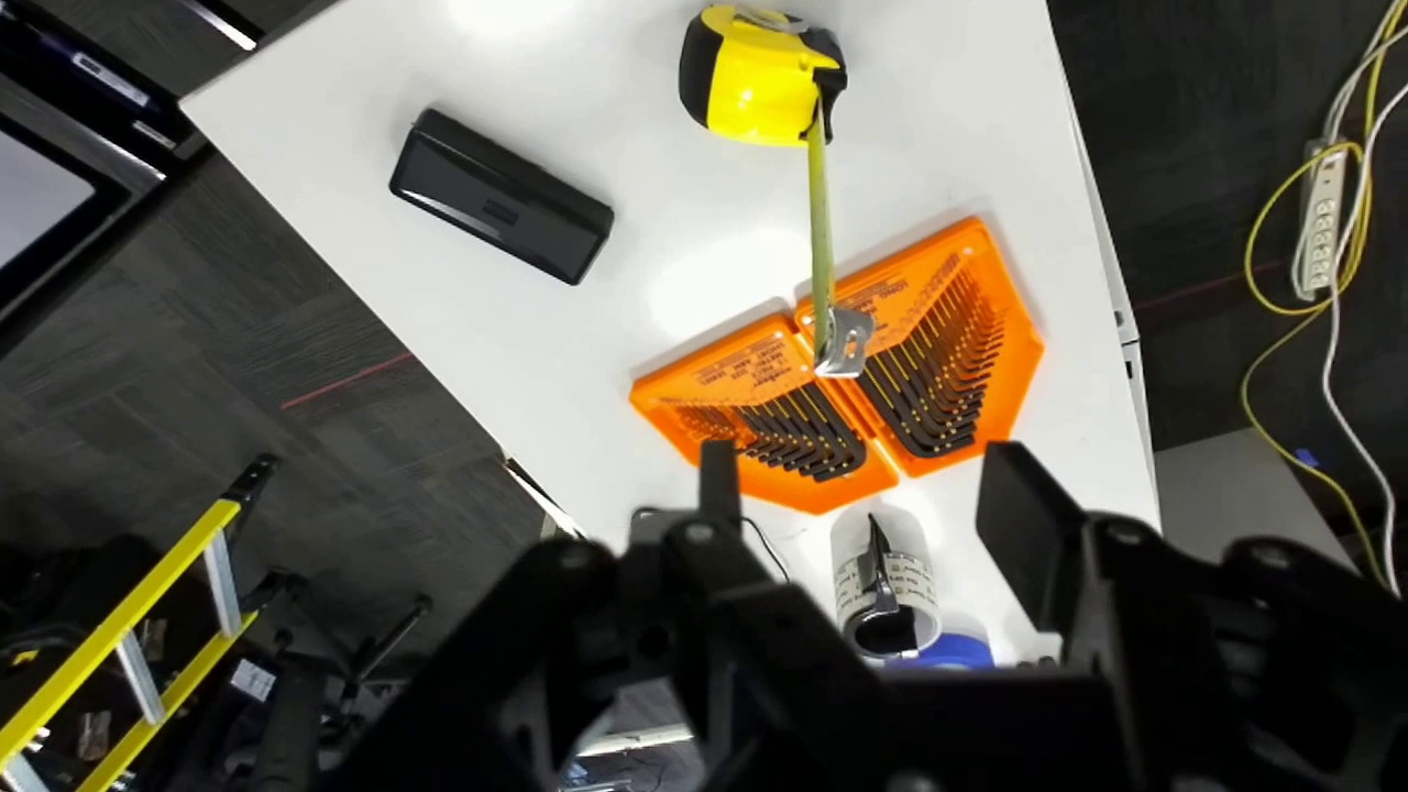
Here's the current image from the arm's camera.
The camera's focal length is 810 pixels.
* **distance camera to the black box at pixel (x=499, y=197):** 46.5 centimeters.
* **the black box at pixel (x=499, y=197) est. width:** 5.3 centimeters.
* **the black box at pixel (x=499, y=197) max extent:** 12.1 centimeters.
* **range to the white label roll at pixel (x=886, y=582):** 61.9 centimeters.
